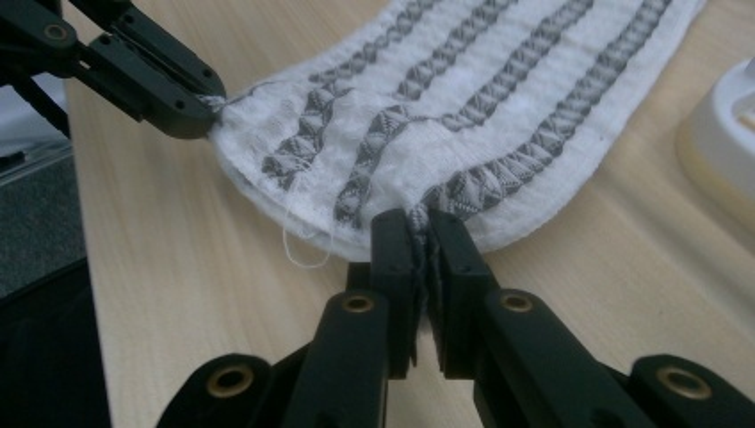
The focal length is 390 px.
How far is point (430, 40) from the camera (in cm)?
19.3
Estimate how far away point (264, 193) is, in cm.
13.0
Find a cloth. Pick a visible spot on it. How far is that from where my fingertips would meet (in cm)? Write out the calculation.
Where the fingertips would meet: pixel (407, 236), depth ≈ 11.2 cm
Cloth: pixel (456, 115), depth ≈ 16.4 cm
Forward = object depth - fingertip depth = 16.4 - 11.2 = 5.2 cm
Right of the fingertips ≈ 2.5 cm
Down from the fingertips ≈ -4.8 cm
Distance = sqrt(forward^2 + right^2 + down^2) = sqrt(5.2^2 + 2.5^2 + (-4.8)^2) = 7.5 cm
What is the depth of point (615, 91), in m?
0.167
